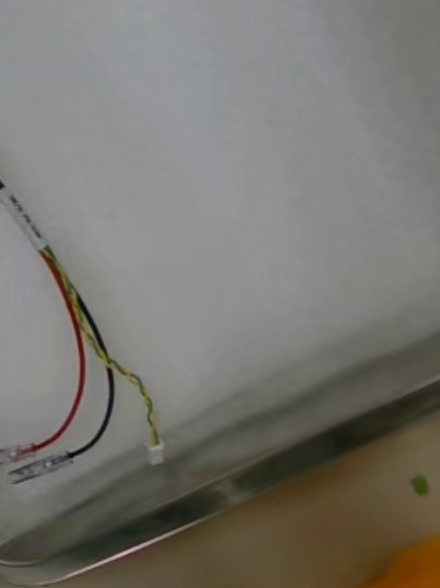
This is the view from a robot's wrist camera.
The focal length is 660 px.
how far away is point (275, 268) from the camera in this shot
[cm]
~21.9 cm

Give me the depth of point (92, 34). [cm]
~20.7 cm

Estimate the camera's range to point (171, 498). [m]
~0.216 m

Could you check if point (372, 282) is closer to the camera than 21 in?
Yes

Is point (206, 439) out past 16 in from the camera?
No

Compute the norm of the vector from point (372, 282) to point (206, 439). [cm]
~7.9 cm

